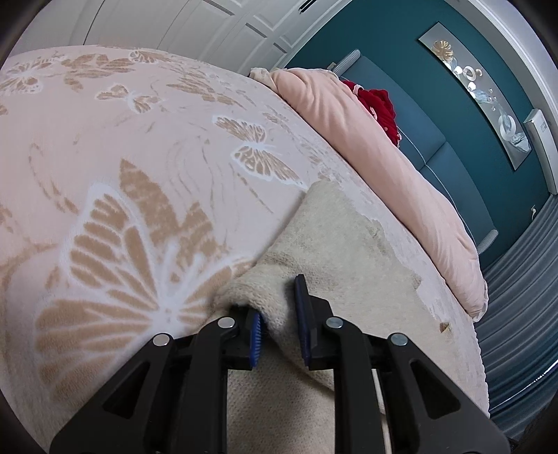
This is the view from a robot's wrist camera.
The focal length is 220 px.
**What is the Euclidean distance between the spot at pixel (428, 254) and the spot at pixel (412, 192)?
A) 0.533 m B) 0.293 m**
B

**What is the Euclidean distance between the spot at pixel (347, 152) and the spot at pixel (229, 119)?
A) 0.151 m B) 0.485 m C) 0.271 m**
B

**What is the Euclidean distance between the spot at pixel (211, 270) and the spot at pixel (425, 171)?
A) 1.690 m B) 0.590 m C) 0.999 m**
A

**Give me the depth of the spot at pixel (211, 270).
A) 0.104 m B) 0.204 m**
A

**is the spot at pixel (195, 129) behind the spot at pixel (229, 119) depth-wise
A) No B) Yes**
A

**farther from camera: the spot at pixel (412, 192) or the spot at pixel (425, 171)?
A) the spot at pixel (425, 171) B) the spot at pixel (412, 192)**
A

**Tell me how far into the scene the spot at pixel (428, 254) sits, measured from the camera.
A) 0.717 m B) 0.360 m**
A

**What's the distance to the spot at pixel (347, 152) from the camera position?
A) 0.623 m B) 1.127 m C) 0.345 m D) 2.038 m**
A

